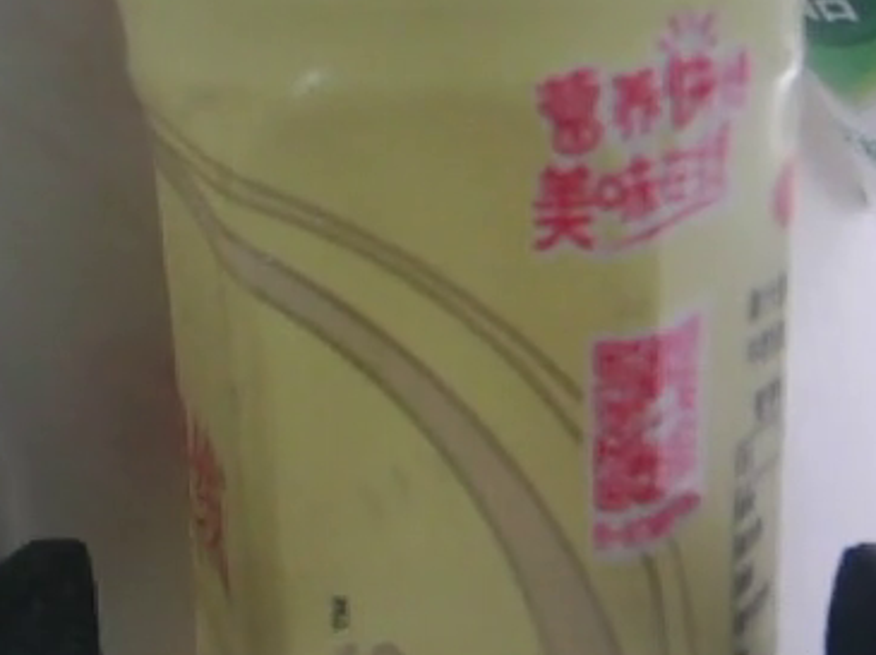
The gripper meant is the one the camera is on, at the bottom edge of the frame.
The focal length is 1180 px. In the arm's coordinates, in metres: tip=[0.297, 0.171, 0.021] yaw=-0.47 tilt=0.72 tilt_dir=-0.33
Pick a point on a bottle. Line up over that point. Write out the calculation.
Bottle: at (466, 44)
Going straight down, the gripper lands at: (474, 636)
Error right in the image ≈ -0.013 m
Error up in the image ≈ 0.059 m
Image right, in the arm's axes = (cos(yaw), sin(yaw)) = (cos(-0.47), sin(-0.47)) = (0.892, -0.453)
Image up, in the arm's axes = (-sin(yaw), cos(yaw)) = (0.453, 0.892)
Move = error right × image right + error up × image up = -0.013 × (0.892, -0.453) + 0.059 × (0.453, 0.892) = (0.015, 0.059) m
New position = tip + move = (0.297, 0.171) + (0.015, 0.059) = (0.312, 0.230) m
Length of the move = √(0.015² + 0.059²) = 0.061 m
Already lined up (within 0.02 m)? 0.061 ≥ 0.02, so no
